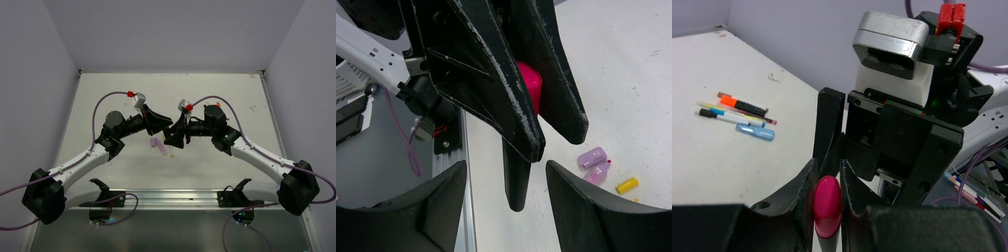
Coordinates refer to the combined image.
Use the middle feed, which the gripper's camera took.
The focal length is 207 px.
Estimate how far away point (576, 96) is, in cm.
8.1
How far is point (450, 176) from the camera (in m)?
0.104
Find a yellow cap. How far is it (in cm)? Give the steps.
Location: (627, 185)
Endpoints: (617, 191), (637, 180)
Size in pixels = sqrt((637 - 617)^2 + (191 - 180)^2) = 23 px
Real size ≈ 3.3 cm
Distance = focal length * real size / size in pixels = 207 * 3.3 / 23 = 29.7 cm
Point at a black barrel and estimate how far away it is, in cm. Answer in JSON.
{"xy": [517, 178], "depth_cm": 12.0}
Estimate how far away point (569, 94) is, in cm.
8.1
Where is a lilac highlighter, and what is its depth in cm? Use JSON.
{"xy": [597, 172], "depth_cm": 31.8}
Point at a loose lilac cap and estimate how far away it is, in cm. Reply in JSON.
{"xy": [591, 157], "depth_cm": 32.8}
